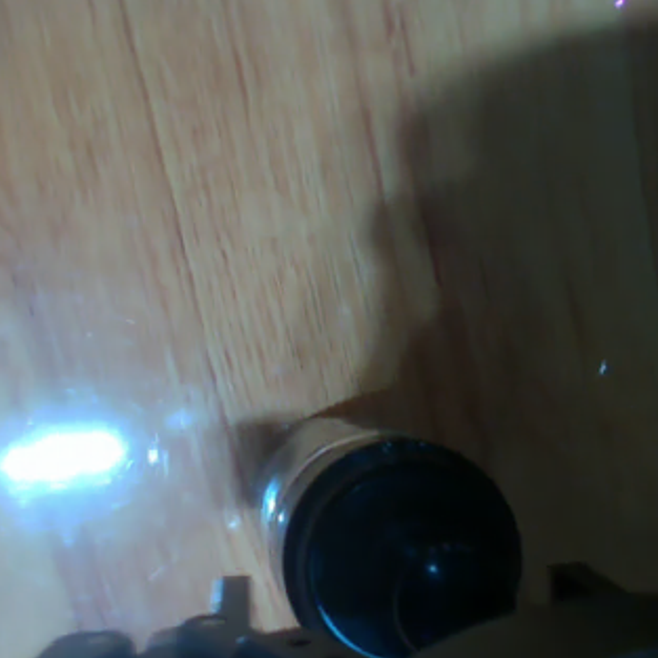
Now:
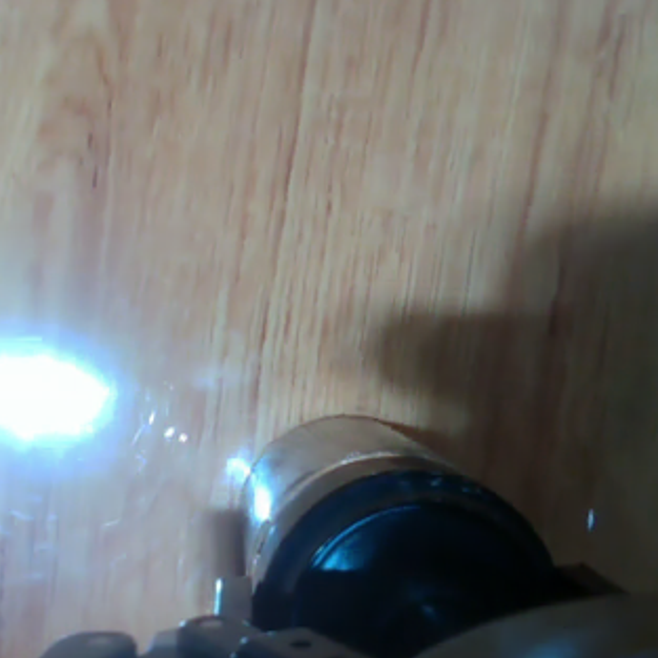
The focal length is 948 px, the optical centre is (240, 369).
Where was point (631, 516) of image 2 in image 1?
[560, 397]
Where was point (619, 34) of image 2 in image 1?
[397, 21]
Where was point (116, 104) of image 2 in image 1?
[23, 242]
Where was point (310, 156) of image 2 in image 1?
[193, 220]
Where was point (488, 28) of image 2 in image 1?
[292, 59]
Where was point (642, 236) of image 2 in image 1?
[480, 174]
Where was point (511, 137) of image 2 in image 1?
[346, 139]
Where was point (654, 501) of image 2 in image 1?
[573, 378]
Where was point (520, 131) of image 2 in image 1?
[350, 131]
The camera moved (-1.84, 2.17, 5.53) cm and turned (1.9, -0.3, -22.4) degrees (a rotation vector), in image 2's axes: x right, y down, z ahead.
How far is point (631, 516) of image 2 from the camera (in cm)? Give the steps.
In image 1: (560, 397)
Lens distortion: small
With the camera's turn undone = (560, 397) rotated by (-1.9, 0.3, 22.4) degrees = (525, 549)
Parallax in x = 525 − 631 = -106 px
Pixels from centre = 525 − 240 = 285 px
Depth = (focal length × move right − pixels from centre × move ahead) / parallax = (948 × (-1.84) − 285 × 5.53) / (-106) = (-1744.32 − 1576.05) / (-106) = -3320.37 / (-106) = 31.3 cm
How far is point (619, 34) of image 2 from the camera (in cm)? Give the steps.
In image 1: (397, 21)
Lens distortion: small
With the camera's turn undone = (397, 21) rotated by (-1.9, 0.3, 22.4) degrees = (514, 141)
Parallax in y = 141 − 34 = 107 px
Pixels from centre = 141 − 369 = -228 px
Depth = (focal length × move down − pixels from centre × move ahead) / parallax = (948 × 2.17 − (-228) × 5.53) / 107 = (2057.16 − (-1260.84)) / 107 = 3318 / 107 = 31.0 cm
